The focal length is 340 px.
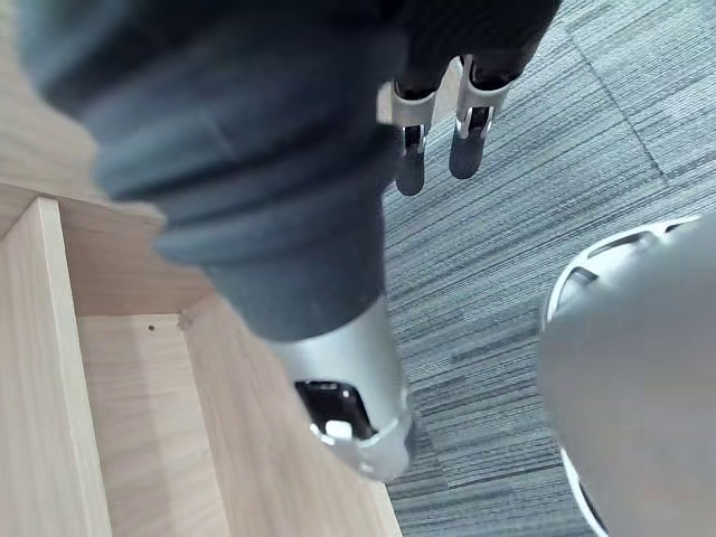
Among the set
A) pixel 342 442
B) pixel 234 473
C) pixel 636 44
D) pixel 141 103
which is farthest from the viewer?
pixel 234 473

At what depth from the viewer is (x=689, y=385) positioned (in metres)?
0.14

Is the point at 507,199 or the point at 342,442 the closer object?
the point at 342,442

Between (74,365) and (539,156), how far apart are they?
2.173ft

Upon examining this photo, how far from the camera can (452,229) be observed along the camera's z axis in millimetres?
600

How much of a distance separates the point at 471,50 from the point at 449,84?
535 millimetres

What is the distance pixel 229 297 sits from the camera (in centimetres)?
6.9

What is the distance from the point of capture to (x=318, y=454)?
24.68 inches

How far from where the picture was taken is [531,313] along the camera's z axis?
1.749 ft

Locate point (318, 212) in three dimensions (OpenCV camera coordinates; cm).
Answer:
(-0.5, -1.1, 5.4)

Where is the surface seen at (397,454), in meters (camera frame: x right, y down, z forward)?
(0.018, 0.063, 0.124)

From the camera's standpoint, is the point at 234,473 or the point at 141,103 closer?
the point at 141,103

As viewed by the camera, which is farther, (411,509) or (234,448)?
(234,448)

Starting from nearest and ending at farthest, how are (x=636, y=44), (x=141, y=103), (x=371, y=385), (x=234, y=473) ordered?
(x=141, y=103) → (x=371, y=385) → (x=636, y=44) → (x=234, y=473)

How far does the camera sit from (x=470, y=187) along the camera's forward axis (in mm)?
590

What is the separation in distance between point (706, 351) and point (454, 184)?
0.52 m

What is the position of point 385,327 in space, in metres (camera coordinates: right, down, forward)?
(0.009, 0.011, 0.078)

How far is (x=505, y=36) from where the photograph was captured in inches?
2.72

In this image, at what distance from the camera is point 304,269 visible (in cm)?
6.1

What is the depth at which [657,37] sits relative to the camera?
47.5 cm

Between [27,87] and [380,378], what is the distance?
382 mm

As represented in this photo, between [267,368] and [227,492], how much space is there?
0.28m
